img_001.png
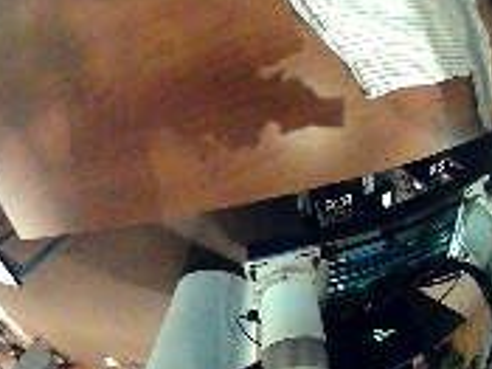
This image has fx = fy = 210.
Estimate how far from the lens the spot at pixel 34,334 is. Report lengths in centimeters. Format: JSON {"value_cm": 244.2}
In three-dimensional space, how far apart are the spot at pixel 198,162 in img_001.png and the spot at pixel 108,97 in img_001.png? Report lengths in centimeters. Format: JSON {"value_cm": 13.3}
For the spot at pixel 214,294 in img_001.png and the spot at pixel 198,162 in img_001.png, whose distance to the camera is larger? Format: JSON {"value": "spot at pixel 214,294 in img_001.png"}
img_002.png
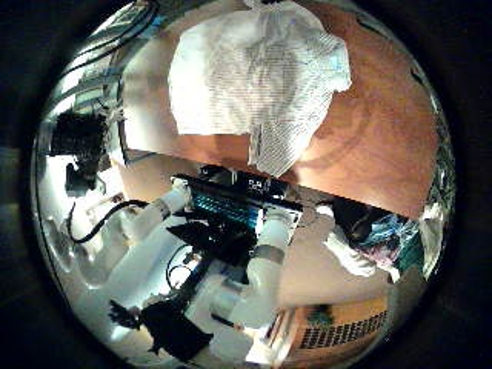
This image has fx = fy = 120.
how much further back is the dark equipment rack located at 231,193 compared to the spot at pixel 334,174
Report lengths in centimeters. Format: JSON {"value_cm": 21.5}
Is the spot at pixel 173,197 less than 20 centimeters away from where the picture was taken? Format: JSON {"value": false}
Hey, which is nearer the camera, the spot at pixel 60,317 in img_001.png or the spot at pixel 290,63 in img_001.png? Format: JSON {"value": "spot at pixel 290,63 in img_001.png"}
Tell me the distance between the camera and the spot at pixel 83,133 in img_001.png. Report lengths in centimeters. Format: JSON {"value_cm": 21.0}
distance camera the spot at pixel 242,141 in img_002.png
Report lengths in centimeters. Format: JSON {"value_cm": 26.7}
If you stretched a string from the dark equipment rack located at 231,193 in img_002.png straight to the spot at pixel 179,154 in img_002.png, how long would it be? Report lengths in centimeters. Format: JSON {"value_cm": 23.5}
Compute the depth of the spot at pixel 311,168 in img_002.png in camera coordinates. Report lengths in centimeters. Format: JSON {"value_cm": 22.8}
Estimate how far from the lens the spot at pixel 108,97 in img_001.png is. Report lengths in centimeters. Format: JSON {"value_cm": 19.6}
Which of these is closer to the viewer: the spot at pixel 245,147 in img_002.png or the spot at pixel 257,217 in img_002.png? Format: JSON {"value": "spot at pixel 245,147 in img_002.png"}
